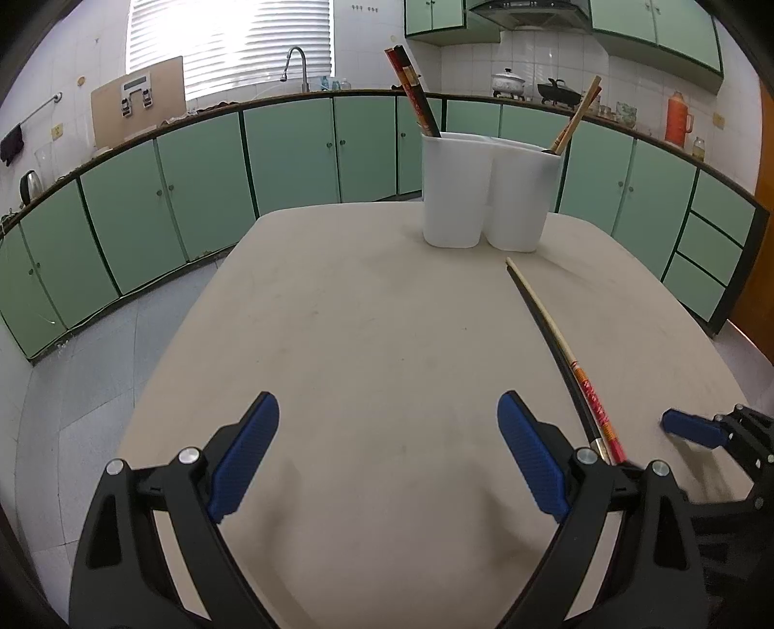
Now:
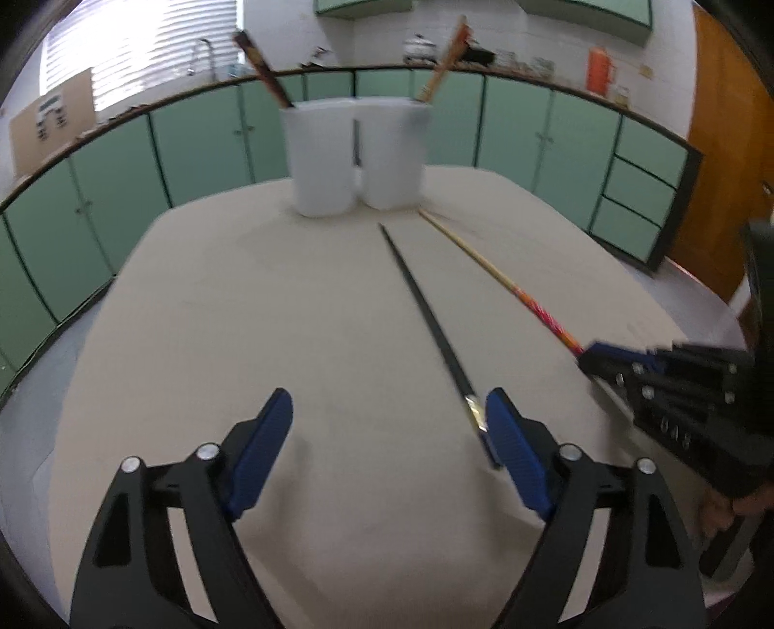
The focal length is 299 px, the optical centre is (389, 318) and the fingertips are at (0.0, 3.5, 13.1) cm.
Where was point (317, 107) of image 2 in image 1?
[459, 140]
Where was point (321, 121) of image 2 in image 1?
[463, 155]
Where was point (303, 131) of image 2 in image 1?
[444, 161]
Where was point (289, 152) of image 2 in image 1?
[423, 178]
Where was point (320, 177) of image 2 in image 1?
[455, 209]
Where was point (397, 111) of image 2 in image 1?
[532, 157]
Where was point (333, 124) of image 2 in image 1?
[473, 160]
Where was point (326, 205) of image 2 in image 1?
[455, 238]
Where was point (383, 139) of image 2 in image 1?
[515, 182]
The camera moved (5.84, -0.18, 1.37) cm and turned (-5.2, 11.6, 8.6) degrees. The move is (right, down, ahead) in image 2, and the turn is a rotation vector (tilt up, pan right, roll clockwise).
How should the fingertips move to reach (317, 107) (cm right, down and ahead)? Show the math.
Match in image 1: (459, 140)
Lens distortion: too large to triangulate
Estimated depth ≈ 21.3 cm
Right of the camera ≈ -6.4 cm
Down from the camera ≈ -18.9 cm
Offset = (right, down, depth) - fingertips = (-6.4, -18.9, 21.3) - (0.0, 3.5, 13.1) = (-6.4, -22.4, 8.2) cm
Between the fingers? no
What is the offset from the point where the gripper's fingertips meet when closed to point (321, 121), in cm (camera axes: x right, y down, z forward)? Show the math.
Match in image 1: (463, 155)
Lens distortion: too large to triangulate
Estimated depth ≈ 22.5 cm
Right of the camera ≈ -6.2 cm
Down from the camera ≈ -18.0 cm
Offset = (right, down, depth) - fingertips = (-6.2, -18.0, 22.5) - (0.0, 3.5, 13.1) = (-6.2, -21.5, 9.4) cm
Between the fingers? no
